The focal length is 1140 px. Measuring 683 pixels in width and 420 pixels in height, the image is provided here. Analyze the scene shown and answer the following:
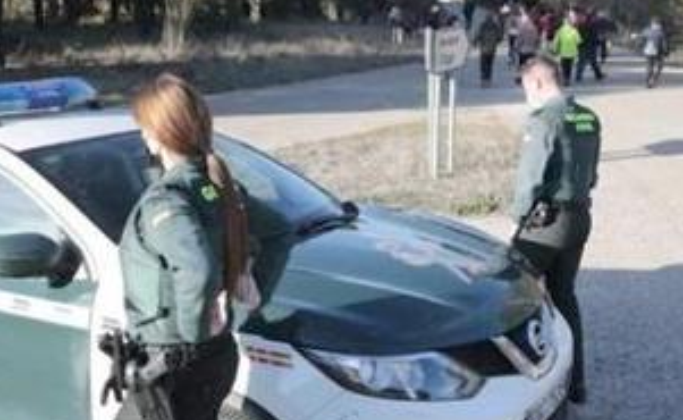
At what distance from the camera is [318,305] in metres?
3.92

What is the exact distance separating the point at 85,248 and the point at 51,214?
246mm

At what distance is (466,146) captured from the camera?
15.5 metres

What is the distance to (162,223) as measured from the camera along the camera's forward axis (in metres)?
3.08

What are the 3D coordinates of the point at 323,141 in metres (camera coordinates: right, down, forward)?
(-0.27, -1.00, 16.71)

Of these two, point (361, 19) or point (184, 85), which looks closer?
point (184, 85)

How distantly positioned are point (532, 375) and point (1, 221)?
2.08 m

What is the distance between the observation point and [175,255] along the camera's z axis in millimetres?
3081

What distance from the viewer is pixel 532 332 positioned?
426 cm

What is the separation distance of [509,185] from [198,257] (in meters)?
9.40

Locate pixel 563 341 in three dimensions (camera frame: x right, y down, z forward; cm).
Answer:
(89, 52, 457)

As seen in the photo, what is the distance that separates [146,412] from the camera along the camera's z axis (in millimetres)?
3185

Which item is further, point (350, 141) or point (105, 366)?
point (350, 141)

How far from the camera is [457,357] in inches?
153

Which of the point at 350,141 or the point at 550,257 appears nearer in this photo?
the point at 550,257

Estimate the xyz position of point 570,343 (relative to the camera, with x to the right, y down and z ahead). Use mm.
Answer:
(934, 545, 4667)

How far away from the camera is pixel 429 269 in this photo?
14.3 feet

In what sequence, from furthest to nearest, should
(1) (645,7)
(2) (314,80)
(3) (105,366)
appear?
1. (1) (645,7)
2. (2) (314,80)
3. (3) (105,366)

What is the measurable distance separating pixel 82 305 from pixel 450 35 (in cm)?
908

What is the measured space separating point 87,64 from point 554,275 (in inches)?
1043

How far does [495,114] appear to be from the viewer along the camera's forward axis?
20.0 metres

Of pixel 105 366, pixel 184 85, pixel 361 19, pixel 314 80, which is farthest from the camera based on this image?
pixel 361 19

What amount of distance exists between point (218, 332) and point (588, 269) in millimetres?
6013
